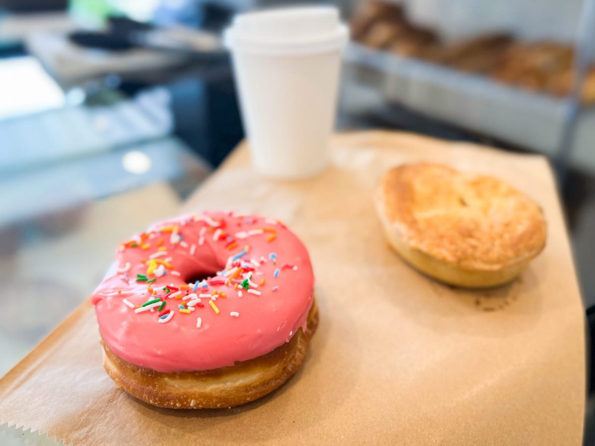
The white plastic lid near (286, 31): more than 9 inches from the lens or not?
Yes

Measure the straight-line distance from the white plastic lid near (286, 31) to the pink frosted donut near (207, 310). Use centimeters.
roughly 22.1 centimeters

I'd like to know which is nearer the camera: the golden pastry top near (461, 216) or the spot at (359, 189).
Going with the golden pastry top near (461, 216).

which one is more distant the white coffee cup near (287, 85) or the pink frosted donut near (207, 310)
I'd go with the white coffee cup.

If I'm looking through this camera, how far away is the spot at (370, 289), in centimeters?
Close to 36.2 centimeters.

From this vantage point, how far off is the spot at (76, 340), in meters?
It's about 0.327 meters away.

